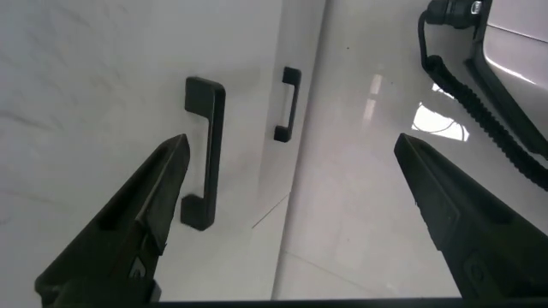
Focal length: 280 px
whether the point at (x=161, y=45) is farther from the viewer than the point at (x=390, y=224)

No

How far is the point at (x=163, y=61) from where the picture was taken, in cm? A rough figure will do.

16

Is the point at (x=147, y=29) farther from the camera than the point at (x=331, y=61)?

No

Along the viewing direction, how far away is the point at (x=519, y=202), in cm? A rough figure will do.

40

